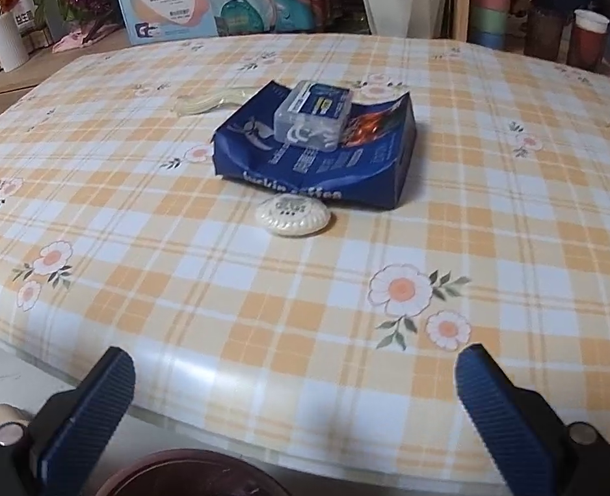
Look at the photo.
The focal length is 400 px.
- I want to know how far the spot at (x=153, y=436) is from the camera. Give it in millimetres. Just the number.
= 648
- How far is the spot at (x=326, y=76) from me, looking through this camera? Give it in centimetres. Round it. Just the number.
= 46
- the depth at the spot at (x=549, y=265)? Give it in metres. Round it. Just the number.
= 0.24
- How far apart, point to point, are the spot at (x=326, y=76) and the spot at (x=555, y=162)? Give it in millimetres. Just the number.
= 285
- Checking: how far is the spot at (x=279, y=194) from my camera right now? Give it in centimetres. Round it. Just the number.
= 31
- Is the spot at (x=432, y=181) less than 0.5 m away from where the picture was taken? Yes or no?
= Yes.
